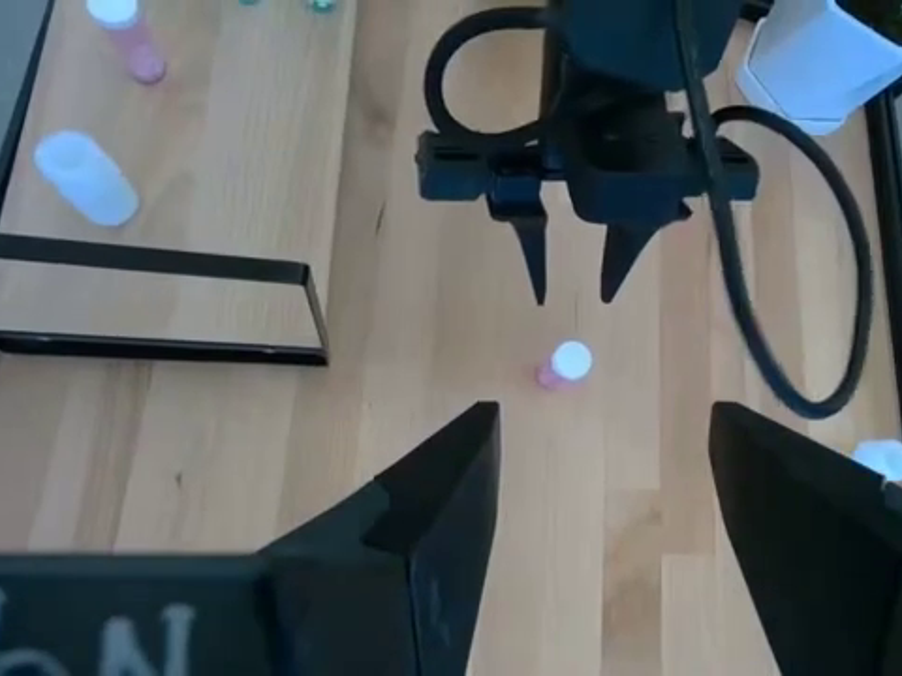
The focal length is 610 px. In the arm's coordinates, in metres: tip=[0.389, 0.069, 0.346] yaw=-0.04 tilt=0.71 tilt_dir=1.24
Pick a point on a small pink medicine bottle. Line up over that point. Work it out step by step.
Small pink medicine bottle: at (145, 57)
Where the gripper would land: (436, 508)
Gap right in the image ~ -0.213 m
Gap up in the image ~ 0.281 m
Image right, in the arm's axes = (cos(yaw), sin(yaw)) = (cos(-0.04), sin(-0.04)) = (0.999, -0.040)
Image up, in the arm's axes = (-sin(yaw), cos(yaw)) = (0.040, 0.999)
Move = gap right * image right + gap up * image up = -0.213 * (0.999, -0.040) + 0.281 * (0.040, 0.999) = (-0.202, 0.289) m
Goal = tip + move = (0.389, 0.069) + (-0.202, 0.289) = (0.187, 0.358) m
Length of the move = sqrt((-0.202)**2 + 0.289**2) = 0.353 m
Lined up before the move (within 0.02 m)? 0.353 >= 0.02, so no
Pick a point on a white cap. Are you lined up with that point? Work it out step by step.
White cap: at (570, 357)
Where the gripper would land: (436, 508)
Gap right in the image ~ 0.083 m
Gap up in the image ~ 0.100 m
Image right, in the arm's axes = (cos(yaw), sin(yaw)) = (cos(-0.04), sin(-0.04)) = (0.999, -0.040)
Image up, in the arm's axes = (-sin(yaw), cos(yaw)) = (0.040, 0.999)
Move = gap right * image right + gap up * image up = 0.083 * (0.999, -0.040) + 0.100 * (0.040, 0.999) = (0.087, 0.097) m
Goal = tip + move = (0.389, 0.069) + (0.087, 0.097) = (0.476, 0.166) m
Length of the move = sqrt(0.087**2 + 0.097**2) = 0.130 m
Lined up (within 0.02 m)? 0.130 >= 0.02, so no
